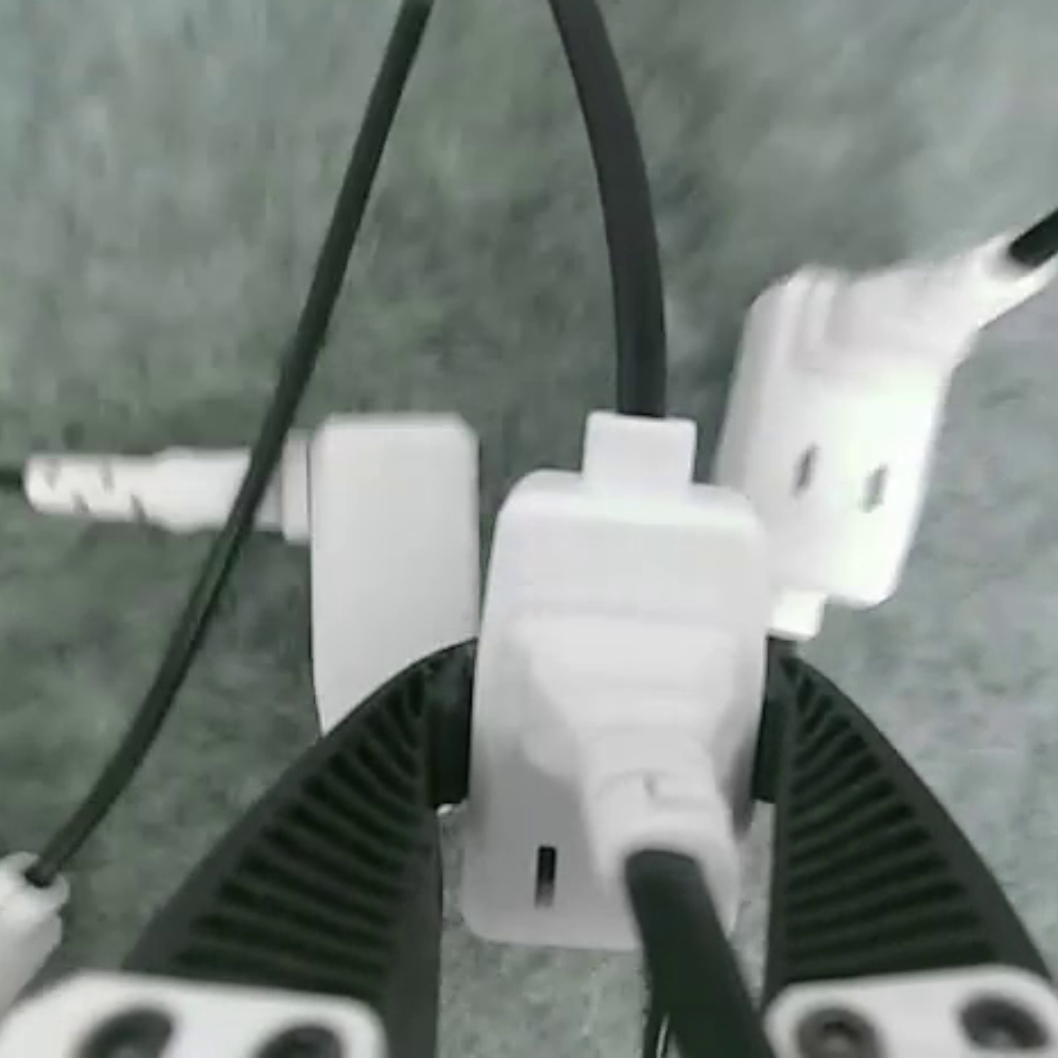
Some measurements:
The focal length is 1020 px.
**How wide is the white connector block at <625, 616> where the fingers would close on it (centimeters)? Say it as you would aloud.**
three centimetres

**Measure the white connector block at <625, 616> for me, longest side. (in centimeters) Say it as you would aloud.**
six centimetres

